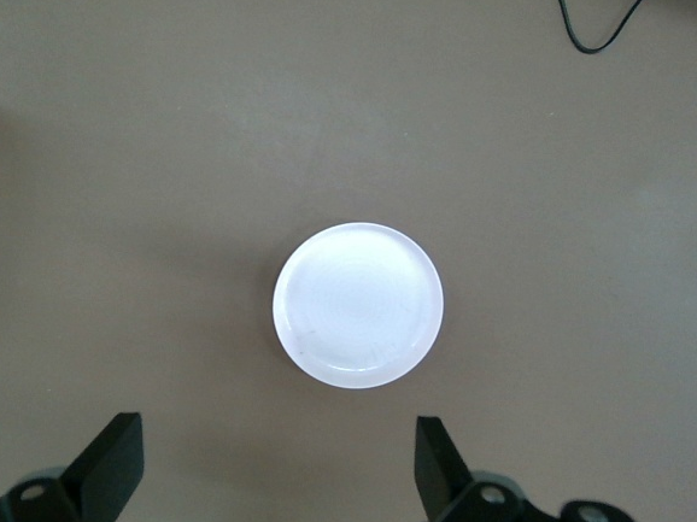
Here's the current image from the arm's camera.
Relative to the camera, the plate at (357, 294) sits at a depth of 51.8 centimetres.
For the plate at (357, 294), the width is 18.6 centimetres.
